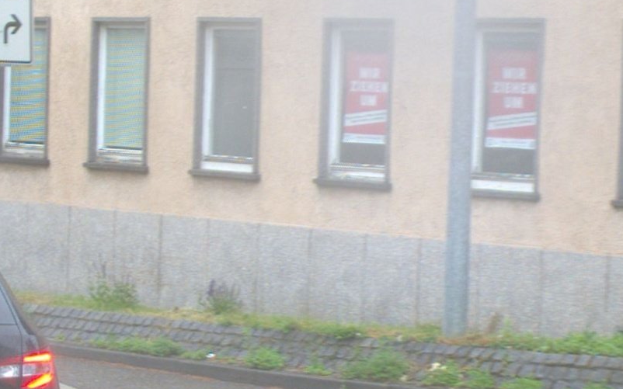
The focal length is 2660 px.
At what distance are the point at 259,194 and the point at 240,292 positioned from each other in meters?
2.83

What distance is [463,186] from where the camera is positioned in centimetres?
2359

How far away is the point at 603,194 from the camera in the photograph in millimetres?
22393

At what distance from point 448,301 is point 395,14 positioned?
2.66 m

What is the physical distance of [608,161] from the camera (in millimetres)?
22320

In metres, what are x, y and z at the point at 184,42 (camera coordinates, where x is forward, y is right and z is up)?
(26.52, -1.27, 1.50)

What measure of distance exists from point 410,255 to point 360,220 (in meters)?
0.87

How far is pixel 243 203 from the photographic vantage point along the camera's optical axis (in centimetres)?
2583

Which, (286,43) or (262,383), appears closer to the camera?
(262,383)

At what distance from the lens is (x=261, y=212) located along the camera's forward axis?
84.1 feet

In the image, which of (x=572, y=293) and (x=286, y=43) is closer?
(x=572, y=293)

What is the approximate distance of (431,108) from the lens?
78.2 feet

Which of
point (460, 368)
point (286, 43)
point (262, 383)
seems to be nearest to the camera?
point (460, 368)

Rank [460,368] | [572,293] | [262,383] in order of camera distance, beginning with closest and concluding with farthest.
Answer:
[460,368], [262,383], [572,293]

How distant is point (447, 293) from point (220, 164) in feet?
11.0

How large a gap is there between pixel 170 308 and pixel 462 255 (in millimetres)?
2700

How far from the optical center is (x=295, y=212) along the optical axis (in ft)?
82.9

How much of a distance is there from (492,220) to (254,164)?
6535 millimetres

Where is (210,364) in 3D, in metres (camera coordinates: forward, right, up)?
(20.30, -0.77, -1.29)

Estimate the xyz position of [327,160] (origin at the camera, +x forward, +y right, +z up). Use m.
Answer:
(24.98, 0.15, 0.32)

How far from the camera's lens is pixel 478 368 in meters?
18.4

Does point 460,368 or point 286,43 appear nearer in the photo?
point 460,368

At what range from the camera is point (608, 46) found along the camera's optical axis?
22338mm
